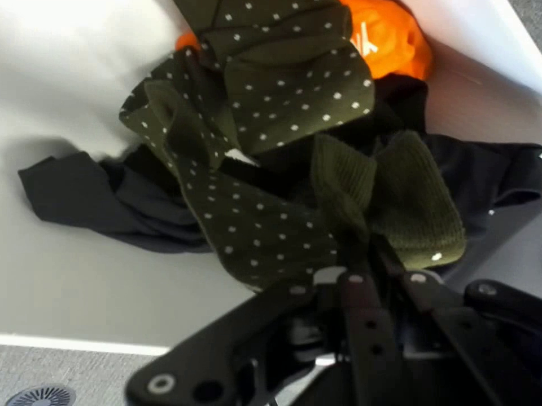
> Find the distance between point (310, 249) and the camera.
roughly 17.4 cm
> Find the depth of point (537, 208).
roughly 53.7 cm
> For this photo, is point (245, 53) or point (345, 374) closer to the camera?
point (345, 374)
> Point (59, 109) or point (13, 300): which one is nearer the camera?
point (13, 300)
> is the camera less than 23 cm away from point (147, 194)
no
> Point (147, 194) is how far from point (345, 374)?
roughly 25.7 cm
> Taking depth into account, what's the distance between point (245, 53) and point (59, 109)?
roughly 14.5 cm
> I'd like to know the distance between point (13, 300) and point (310, 249).
roughly 19.7 cm
